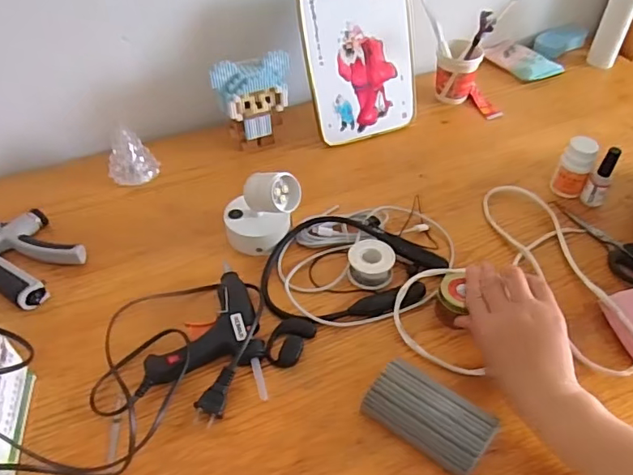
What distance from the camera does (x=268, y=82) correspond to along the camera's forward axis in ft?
2.230

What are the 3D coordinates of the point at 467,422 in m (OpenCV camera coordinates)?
(0.126, 0.154, 0.410)

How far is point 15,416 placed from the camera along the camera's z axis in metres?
0.436

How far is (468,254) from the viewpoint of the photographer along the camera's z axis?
601mm

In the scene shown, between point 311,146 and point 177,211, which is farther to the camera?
point 311,146

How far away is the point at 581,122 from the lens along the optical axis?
2.560ft

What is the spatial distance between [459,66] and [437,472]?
59.9 cm

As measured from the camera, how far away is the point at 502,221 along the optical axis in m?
0.634

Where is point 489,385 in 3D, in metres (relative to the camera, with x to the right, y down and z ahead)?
(0.164, 0.139, 0.464)

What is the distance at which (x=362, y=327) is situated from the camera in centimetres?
52.3

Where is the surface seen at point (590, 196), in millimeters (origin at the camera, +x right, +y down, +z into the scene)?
(351, -52, 643)

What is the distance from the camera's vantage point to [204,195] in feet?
2.214

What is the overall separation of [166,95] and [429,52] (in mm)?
396

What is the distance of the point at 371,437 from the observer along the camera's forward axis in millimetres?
438

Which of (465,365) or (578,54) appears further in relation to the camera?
(578,54)

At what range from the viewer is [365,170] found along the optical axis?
2.407 ft

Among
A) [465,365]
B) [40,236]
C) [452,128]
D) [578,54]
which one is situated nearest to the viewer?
[465,365]

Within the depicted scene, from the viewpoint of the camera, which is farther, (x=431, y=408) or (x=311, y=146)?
(x=311, y=146)

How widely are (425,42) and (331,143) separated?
22.7 centimetres

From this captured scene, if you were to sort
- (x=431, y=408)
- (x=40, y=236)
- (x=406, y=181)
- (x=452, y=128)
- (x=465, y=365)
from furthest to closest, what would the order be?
(x=452, y=128), (x=406, y=181), (x=40, y=236), (x=465, y=365), (x=431, y=408)

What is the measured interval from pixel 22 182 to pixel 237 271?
0.335 metres

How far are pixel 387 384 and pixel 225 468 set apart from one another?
0.153m

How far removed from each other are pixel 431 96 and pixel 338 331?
0.481 m
